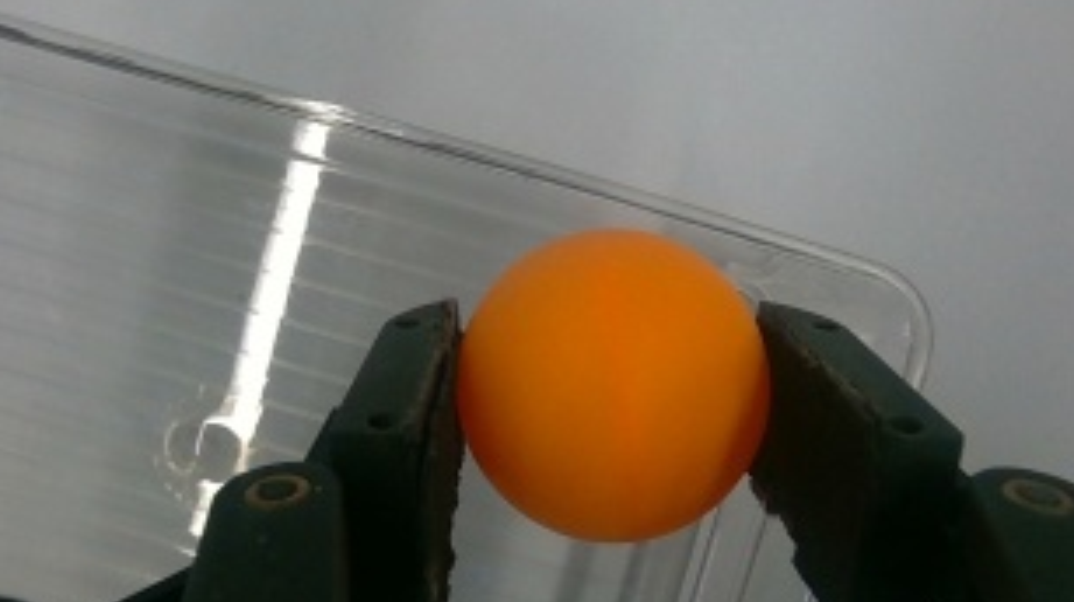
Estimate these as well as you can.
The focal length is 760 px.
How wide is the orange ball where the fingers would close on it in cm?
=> 3.5 centimetres
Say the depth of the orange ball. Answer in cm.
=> 7.9 centimetres
